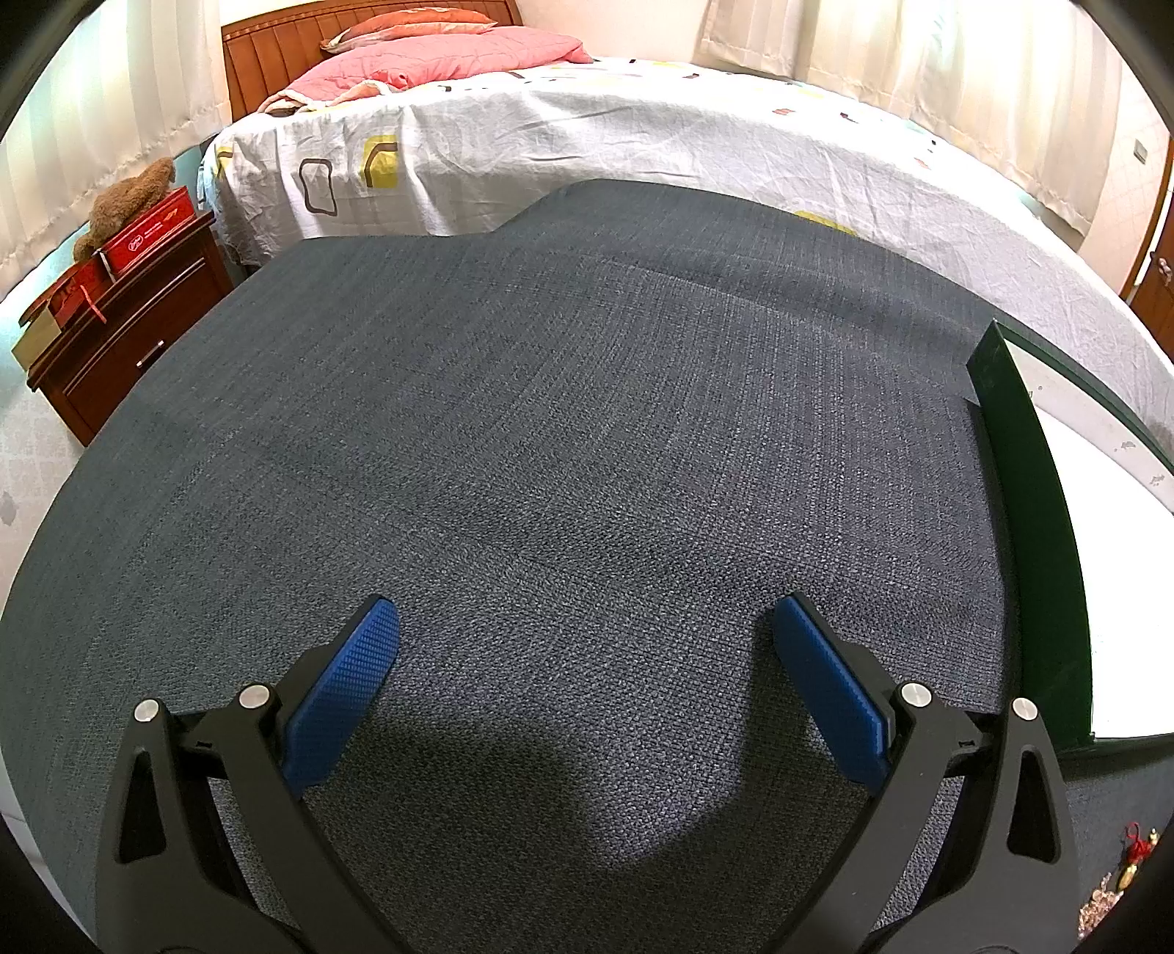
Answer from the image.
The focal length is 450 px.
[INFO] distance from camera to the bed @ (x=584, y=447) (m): 0.14
